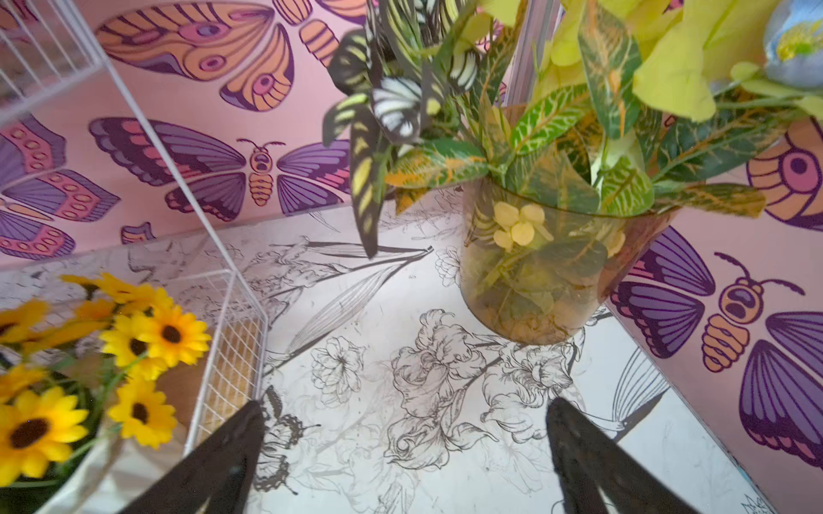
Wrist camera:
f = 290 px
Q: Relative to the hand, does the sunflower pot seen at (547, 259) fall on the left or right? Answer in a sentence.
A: The lateral correction needed for the sunflower pot seen at (547, 259) is to the right.
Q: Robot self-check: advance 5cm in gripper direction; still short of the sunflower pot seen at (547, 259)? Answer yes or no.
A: Yes
